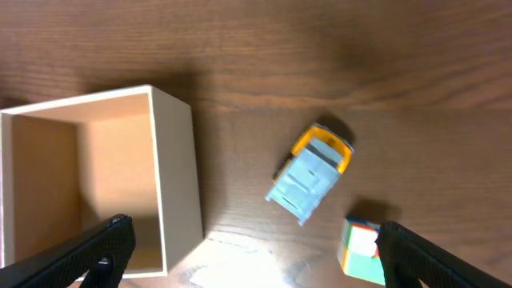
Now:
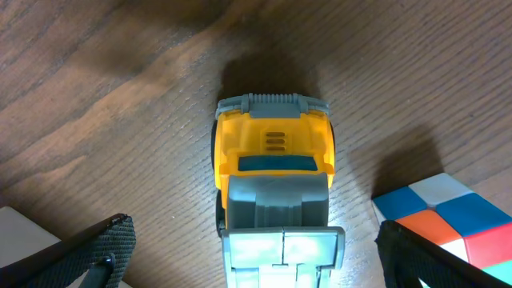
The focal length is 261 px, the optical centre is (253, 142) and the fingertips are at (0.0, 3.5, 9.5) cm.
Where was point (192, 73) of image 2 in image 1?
[309, 109]
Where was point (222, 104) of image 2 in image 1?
[317, 123]
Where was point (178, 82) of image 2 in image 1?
[301, 108]
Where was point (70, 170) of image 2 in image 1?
[229, 110]
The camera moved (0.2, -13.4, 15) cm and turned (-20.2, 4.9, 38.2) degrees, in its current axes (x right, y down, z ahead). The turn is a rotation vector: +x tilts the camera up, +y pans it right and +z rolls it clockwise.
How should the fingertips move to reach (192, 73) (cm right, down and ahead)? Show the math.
Match in image 1: (309, 109)
Lens distortion: small
Without the rotation = (309, 109) rotated by (20.2, -4.9, -38.2) degrees = (225, -10)
Disparity in y = -10 − 73 = -83 px
Pixels from centre = -10 − 142 = -152 px
Depth = (focal length × move down − pixels from centre × move ahead) / disparity = (261 × (-13.4) − (-152) × 15) / (-83) = (-3497.4 − (-2280)) / (-83) = -1217.4 / (-83) = 14.7 cm
Right of the camera = (x − centre x) × depth / focal length = (192 − 253) × 14.7 / 261 = -3.4 cm
Down from the camera = (y − centre y) × depth / focal length = (73 − 142) × 14.7 / 261 = -3.9 cm
Offset = (right, down, depth) − fingertips = (-3.4, -3.9, 14.7) − (0.0, 3.5, 9.5) = (-3.4, -7.4, 5.2) cm
Would closing now pinch that exact spot? no
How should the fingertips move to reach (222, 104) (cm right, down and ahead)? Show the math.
Match in image 1: (317, 123)
Lens distortion: small
Without the rotation = (317, 123) rotated by (20.2, -4.9, -38.2) degrees = (241, -2)
Disparity in y = -2 − 104 = -106 px
Pixels from centre = -2 − 142 = -144 px
Depth = (focal length × move down − pixels from centre × move ahead) / disparity = (261 × (-13.4) − (-144) × 15) / (-106) = (-3497.4 − (-2160)) / (-106) = -1337.4 / (-106) = 12.6 cm
Right of the camera = (x − centre x) × depth / focal length = (222 − 253) × 12.6 / 261 = -1.5 cm
Down from the camera = (y − centre y) × depth / focal length = (104 − 142) × 12.6 / 261 = -1.8 cm
Offset = (right, down, depth) − fingertips = (-1.5, -1.8, 12.6) − (0.0, 3.5, 9.5) = (-1.5, -5.3, 3.1) cm
Would closing now pinch that exact spot? no
